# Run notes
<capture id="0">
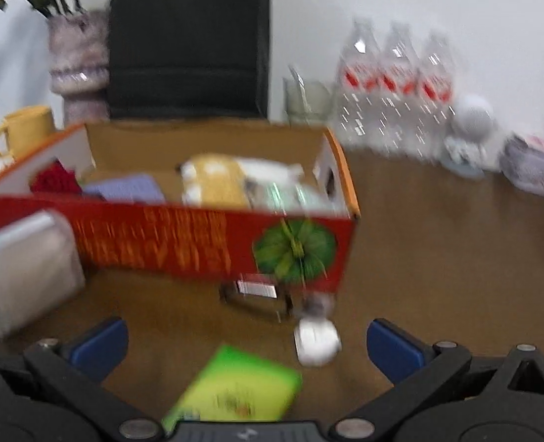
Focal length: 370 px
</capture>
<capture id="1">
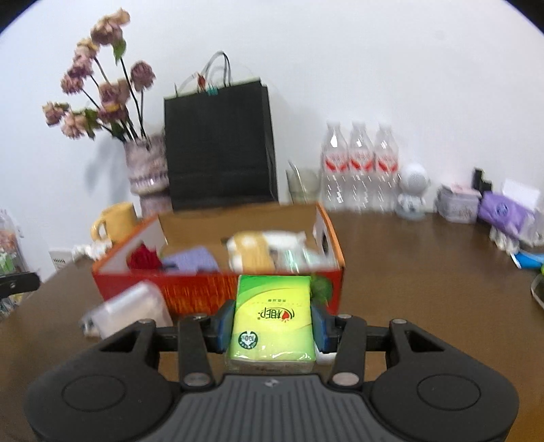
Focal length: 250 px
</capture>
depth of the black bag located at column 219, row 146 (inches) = 20.5
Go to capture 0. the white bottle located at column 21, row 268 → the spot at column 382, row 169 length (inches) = 18.8
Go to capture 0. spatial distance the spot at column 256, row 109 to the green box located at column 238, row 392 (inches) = 16.7
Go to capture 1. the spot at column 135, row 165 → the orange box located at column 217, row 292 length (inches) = 18.6
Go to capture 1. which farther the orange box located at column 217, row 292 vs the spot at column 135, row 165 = spot at column 135, row 165
